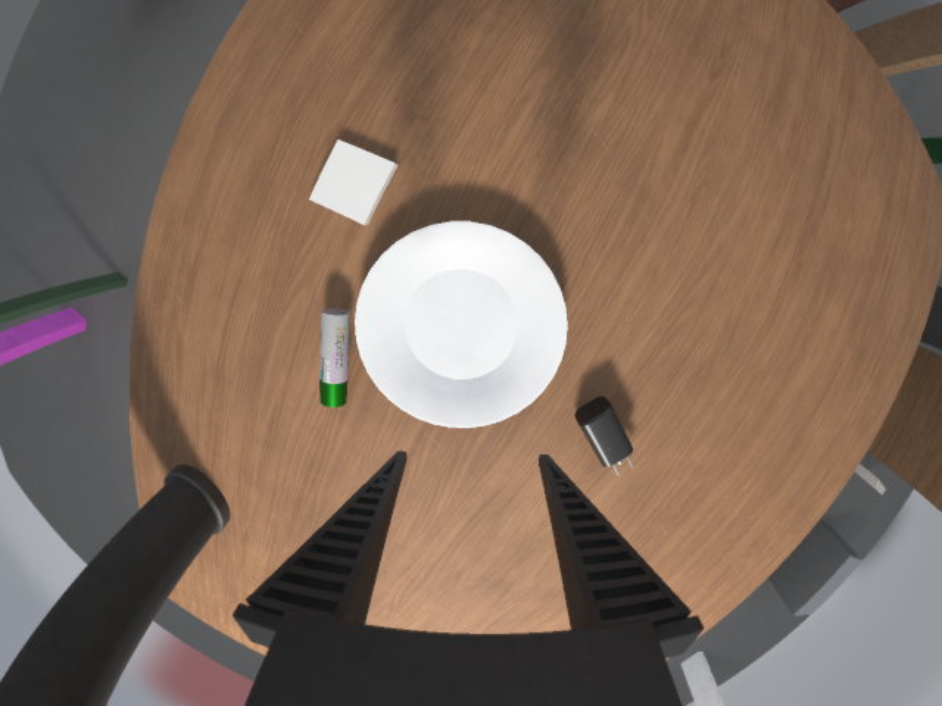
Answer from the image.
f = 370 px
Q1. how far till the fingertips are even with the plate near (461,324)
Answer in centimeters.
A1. 9

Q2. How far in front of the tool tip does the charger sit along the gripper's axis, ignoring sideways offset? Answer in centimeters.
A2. 7

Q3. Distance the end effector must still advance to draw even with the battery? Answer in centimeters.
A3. 8

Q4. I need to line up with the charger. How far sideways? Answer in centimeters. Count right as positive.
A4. 9

